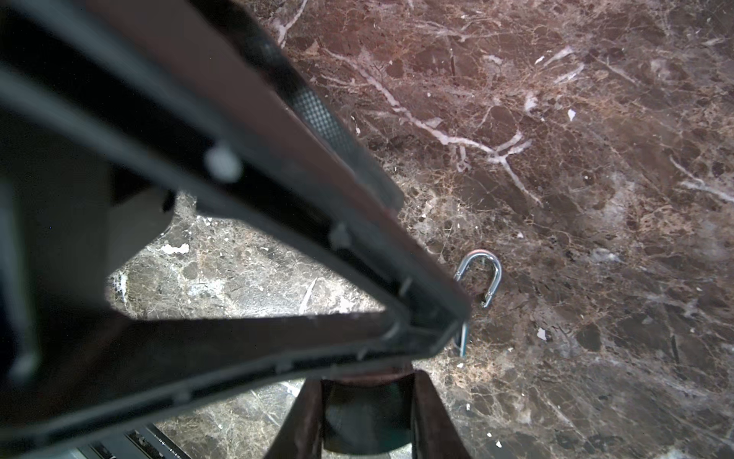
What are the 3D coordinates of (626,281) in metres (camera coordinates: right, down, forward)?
(0.184, 0.028, 0.180)

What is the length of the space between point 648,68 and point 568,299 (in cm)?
17.3

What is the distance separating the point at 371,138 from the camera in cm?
22.7

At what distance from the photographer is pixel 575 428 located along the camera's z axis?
0.574ft

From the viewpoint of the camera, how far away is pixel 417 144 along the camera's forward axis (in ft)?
0.718

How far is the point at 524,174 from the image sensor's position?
20.0cm

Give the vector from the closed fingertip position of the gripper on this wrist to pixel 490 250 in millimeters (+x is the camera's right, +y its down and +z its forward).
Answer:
(98, -42, 104)

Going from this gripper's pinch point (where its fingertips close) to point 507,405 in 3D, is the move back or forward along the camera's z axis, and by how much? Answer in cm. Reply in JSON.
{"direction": "forward", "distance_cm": 9.0}

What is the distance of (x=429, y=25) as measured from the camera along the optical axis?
0.752ft

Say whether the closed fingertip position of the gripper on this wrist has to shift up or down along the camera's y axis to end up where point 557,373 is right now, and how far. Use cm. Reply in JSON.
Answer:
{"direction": "down", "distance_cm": 3.9}

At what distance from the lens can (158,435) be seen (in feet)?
0.761

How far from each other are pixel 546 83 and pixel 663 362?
0.203 metres

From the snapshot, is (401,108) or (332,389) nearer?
(332,389)

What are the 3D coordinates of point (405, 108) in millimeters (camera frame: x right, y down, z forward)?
(36, -106, 225)

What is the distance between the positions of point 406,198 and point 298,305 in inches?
4.93

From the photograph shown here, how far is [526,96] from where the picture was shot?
207 millimetres

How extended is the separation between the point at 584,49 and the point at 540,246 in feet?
0.494

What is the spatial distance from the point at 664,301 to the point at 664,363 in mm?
38

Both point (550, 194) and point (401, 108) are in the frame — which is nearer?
point (550, 194)

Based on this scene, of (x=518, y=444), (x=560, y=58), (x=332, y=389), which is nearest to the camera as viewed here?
(x=332, y=389)

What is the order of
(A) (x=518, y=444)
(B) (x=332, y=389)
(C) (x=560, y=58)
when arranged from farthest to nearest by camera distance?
(C) (x=560, y=58), (A) (x=518, y=444), (B) (x=332, y=389)

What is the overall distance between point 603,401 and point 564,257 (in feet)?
0.302

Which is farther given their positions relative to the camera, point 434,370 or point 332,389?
point 434,370

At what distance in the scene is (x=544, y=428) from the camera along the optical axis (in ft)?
0.585

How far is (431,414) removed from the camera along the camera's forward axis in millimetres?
68

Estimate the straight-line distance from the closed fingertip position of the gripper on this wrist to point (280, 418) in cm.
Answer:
16.4

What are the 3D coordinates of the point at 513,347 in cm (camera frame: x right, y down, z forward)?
(10.9, 7.5, 18.8)
